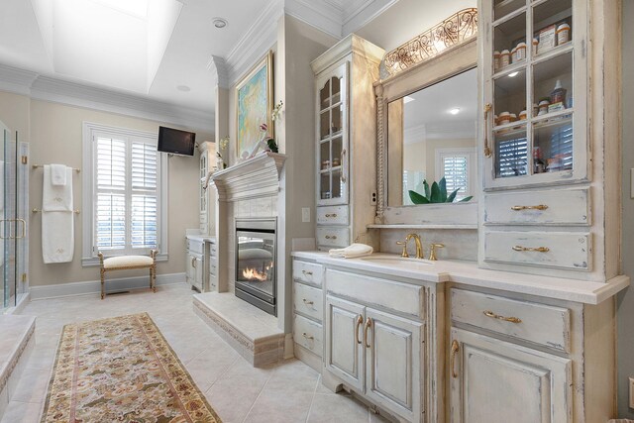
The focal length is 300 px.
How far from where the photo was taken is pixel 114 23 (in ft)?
12.0

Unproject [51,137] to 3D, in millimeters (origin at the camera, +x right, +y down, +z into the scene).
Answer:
(-3807, -1063, 4344)

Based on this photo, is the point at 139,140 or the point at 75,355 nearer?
the point at 75,355

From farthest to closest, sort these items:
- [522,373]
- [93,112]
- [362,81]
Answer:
1. [93,112]
2. [362,81]
3. [522,373]

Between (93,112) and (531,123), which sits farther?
(93,112)

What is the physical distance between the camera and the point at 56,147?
4387 mm

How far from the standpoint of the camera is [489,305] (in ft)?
4.24

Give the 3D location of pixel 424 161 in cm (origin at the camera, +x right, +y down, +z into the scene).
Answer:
(79, -36, 223)

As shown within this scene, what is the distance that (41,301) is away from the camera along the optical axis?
4.12m

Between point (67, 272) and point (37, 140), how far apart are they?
75.7 inches

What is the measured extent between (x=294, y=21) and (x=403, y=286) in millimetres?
2342

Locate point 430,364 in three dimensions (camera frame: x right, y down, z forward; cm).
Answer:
(54, 72, 144)

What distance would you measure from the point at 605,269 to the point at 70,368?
334 centimetres

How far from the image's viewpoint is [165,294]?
4.56 meters

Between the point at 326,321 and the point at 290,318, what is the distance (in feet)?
1.96

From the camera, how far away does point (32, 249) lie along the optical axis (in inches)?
165

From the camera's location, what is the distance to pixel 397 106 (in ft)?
7.91

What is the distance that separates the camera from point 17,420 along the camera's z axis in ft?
5.62

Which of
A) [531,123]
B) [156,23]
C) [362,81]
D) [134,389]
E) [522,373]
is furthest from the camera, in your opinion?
[156,23]

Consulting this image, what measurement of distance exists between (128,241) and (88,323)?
6.08 feet

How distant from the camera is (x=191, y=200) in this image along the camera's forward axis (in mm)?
5500

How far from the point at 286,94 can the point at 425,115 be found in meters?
1.13
